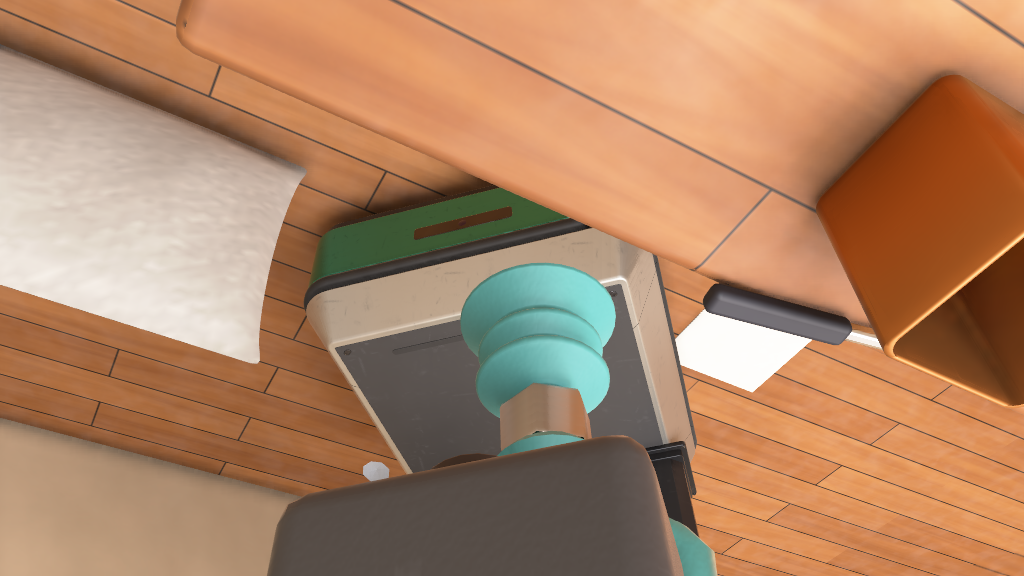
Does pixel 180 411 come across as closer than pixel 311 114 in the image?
No

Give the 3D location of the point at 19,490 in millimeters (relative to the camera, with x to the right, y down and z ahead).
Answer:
(-881, 362, 1505)

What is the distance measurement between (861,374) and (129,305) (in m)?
1.264

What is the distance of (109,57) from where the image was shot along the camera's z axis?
1090mm

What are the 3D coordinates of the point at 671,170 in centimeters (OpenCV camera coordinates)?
(6.9, -5.1, 36.3)

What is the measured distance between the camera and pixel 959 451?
1.748m

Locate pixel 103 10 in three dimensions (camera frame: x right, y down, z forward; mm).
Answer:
(-509, -345, 1047)

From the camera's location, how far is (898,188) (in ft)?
1.089

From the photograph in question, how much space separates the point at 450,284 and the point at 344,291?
0.147 metres

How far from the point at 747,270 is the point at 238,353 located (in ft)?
2.230

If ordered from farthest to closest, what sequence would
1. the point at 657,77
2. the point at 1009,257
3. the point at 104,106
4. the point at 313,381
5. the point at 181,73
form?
the point at 313,381 → the point at 181,73 → the point at 104,106 → the point at 1009,257 → the point at 657,77

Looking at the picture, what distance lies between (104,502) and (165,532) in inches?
4.87

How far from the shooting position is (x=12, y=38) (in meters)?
1.068

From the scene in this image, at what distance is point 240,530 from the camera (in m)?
1.663

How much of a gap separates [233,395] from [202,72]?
0.664m

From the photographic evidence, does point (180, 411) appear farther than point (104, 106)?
Yes

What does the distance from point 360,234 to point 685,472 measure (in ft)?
2.007

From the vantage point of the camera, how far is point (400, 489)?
6.7 cm

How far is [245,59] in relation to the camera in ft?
1.056

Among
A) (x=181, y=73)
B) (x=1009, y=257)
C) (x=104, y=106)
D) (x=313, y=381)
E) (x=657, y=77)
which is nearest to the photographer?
(x=657, y=77)

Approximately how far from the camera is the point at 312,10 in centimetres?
30.9

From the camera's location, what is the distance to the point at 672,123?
13.68 inches

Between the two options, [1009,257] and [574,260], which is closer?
[1009,257]
